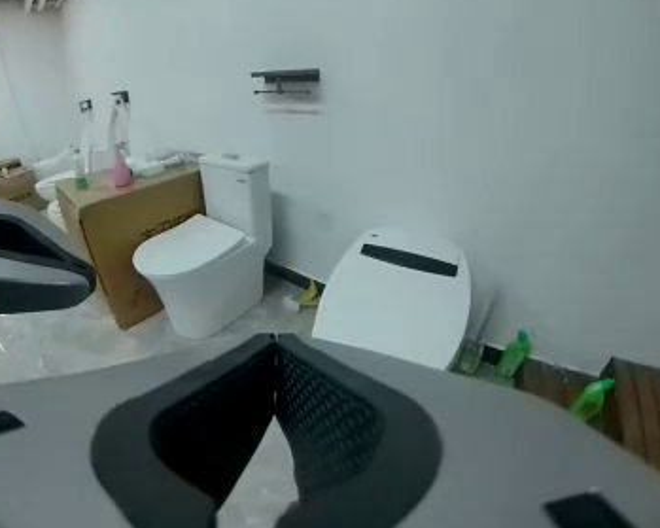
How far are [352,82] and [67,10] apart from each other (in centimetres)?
423.3

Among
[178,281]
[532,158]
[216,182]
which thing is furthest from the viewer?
[216,182]

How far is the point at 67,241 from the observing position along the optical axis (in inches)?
5.72

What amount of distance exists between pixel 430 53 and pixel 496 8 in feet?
0.830

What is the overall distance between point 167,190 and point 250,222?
0.436 metres

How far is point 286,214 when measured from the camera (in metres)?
1.411

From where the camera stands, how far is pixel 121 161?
3.395 feet

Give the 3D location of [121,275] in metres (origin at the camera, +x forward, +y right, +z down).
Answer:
(1.095, -0.920, 0.095)

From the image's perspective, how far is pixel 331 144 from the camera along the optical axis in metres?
1.098

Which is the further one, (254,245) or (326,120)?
(254,245)

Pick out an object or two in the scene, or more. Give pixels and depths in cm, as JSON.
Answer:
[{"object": "toilet", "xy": [396, 298], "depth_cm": 83.0}]

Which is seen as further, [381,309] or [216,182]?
[216,182]

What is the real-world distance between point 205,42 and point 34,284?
1620mm

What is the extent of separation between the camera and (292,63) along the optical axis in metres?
0.982

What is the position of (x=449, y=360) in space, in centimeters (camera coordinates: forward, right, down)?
(69.1, 28.5, 23.5)

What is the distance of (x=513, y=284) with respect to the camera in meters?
1.018

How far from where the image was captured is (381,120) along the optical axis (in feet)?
3.126

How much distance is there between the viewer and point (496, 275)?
40.71 inches
